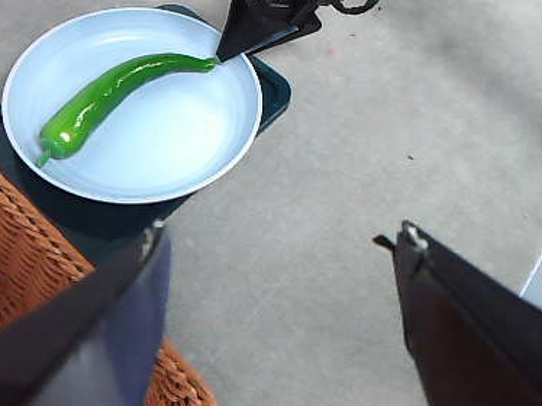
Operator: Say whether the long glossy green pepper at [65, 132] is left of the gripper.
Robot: yes
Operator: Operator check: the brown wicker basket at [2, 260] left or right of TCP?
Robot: left
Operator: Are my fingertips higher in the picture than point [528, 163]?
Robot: no
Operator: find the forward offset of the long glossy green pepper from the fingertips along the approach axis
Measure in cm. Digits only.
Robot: 34.5
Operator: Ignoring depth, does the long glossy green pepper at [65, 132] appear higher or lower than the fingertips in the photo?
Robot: higher
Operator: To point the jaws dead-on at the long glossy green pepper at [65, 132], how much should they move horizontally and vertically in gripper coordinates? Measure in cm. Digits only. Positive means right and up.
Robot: -16.5, -11.6
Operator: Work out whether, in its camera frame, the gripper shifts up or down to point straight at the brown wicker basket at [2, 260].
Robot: down
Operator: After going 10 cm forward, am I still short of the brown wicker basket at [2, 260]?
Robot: yes
